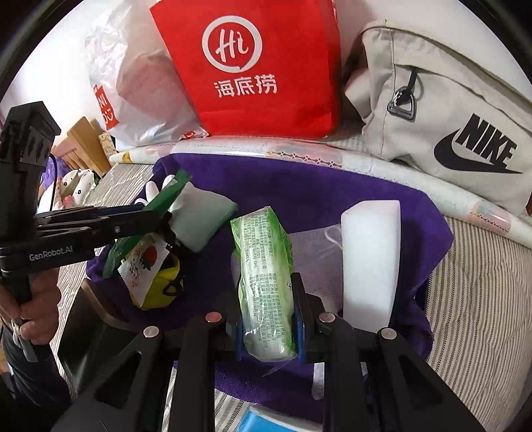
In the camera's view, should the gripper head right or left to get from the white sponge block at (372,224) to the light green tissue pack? Left.
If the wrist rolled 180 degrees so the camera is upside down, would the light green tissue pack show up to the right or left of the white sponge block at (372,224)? Right.
